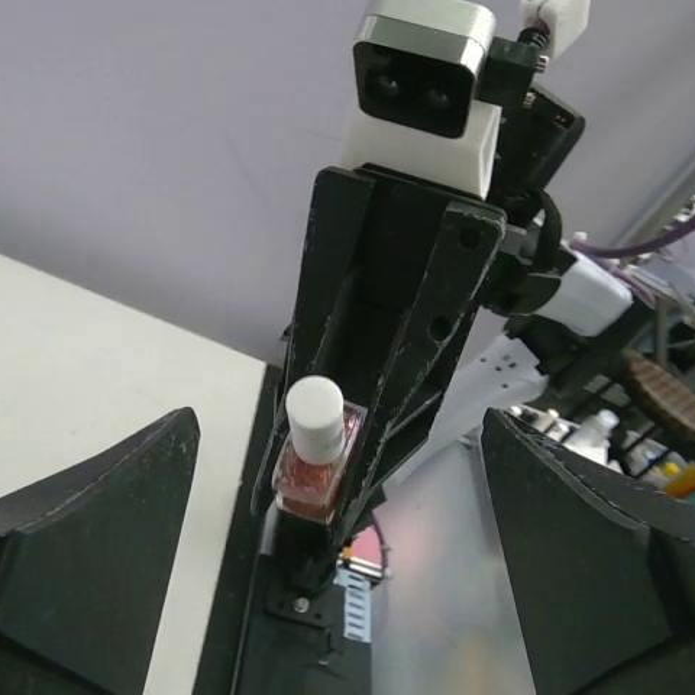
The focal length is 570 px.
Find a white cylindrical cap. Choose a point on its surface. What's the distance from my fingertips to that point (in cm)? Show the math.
Where the fingertips would meet: pixel (338, 421), depth ≈ 14.9 cm
White cylindrical cap: pixel (314, 404), depth ≈ 15.8 cm
Ahead = object depth − fingertip depth = 15.8 − 14.9 = 0.9 cm
Right of the fingertips ≈ -0.7 cm
Down from the fingertips ≈ -0.4 cm
Distance = √(ahead² + right² + down²) = √(0.9² + (-0.7)² + (-0.4)²) = 1.2 cm
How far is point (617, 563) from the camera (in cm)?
7.6
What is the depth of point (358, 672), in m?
0.545
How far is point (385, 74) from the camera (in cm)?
19.0
